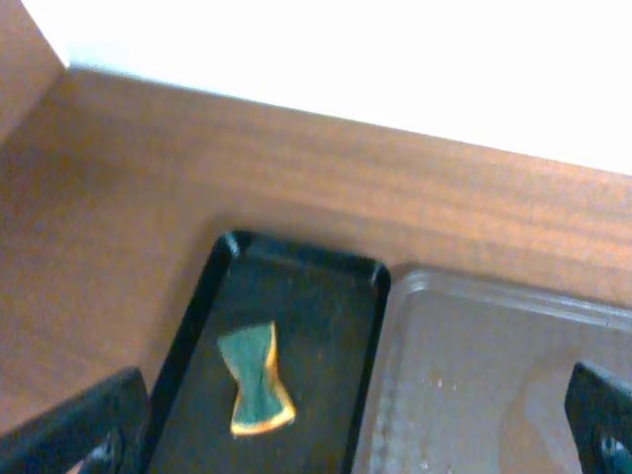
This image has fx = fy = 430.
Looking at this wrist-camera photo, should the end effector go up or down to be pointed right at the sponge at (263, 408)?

down

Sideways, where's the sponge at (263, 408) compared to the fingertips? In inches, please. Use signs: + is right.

-3.4

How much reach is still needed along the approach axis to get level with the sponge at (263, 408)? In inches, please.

8.0

